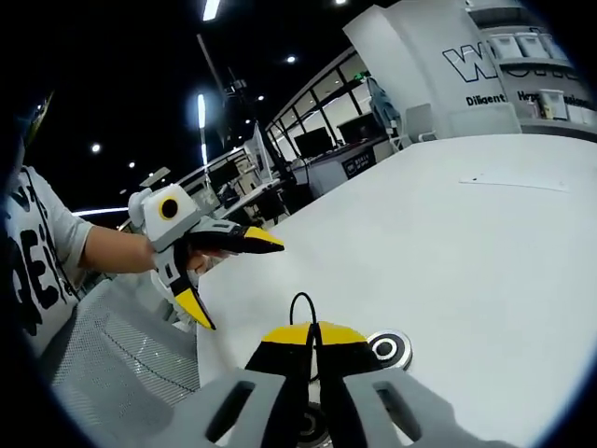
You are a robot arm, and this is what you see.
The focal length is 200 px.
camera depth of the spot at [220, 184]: 3.25 meters
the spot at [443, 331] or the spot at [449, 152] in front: the spot at [443, 331]
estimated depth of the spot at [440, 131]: 1.67 meters
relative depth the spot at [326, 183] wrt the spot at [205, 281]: 1.81 meters
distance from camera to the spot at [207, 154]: 4.42 meters
